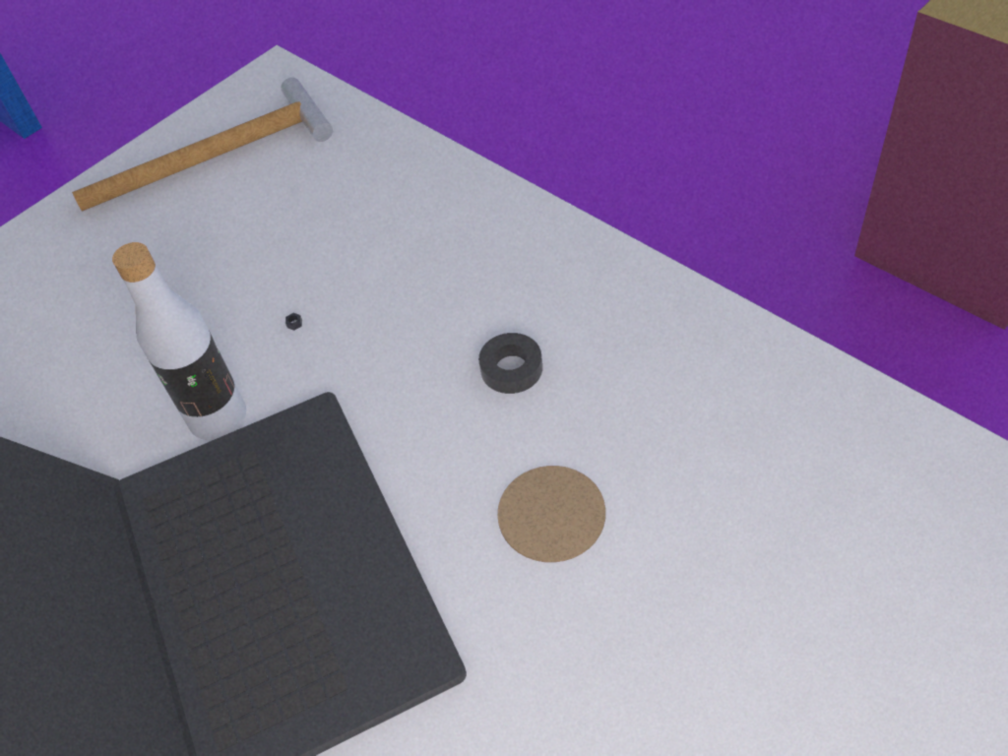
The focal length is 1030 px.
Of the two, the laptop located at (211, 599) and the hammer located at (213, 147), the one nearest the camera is the laptop.
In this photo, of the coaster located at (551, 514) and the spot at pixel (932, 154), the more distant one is the spot at pixel (932, 154).
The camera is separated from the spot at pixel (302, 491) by ninety-six centimetres.
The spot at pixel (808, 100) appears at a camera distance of two hundred fifty-two centimetres.
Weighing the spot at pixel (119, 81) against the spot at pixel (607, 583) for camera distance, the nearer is the spot at pixel (607, 583).
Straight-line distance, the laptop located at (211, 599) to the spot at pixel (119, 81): two hundred thirty-two centimetres.
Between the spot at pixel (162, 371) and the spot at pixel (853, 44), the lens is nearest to the spot at pixel (162, 371).
